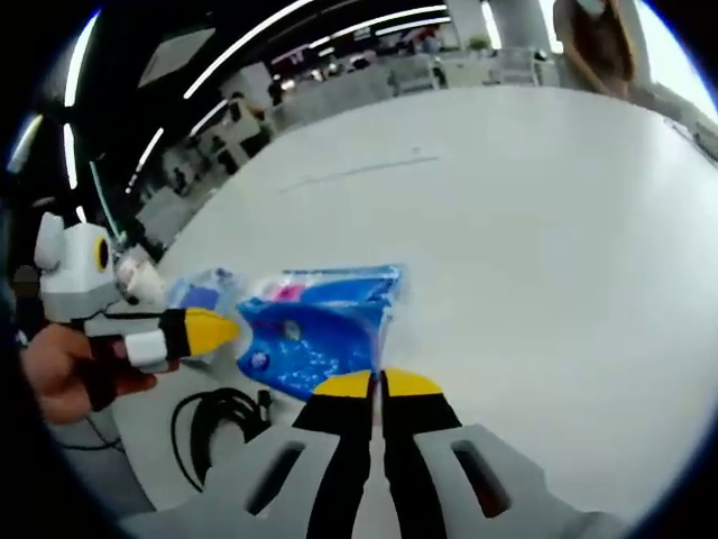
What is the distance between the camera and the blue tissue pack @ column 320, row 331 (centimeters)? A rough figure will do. 15
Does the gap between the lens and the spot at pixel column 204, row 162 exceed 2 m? Yep.
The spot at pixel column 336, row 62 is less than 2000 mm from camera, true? Nope.
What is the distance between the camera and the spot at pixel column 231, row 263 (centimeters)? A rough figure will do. 29
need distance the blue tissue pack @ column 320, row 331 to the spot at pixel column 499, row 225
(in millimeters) 164
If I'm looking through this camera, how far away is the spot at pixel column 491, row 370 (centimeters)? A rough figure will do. 11
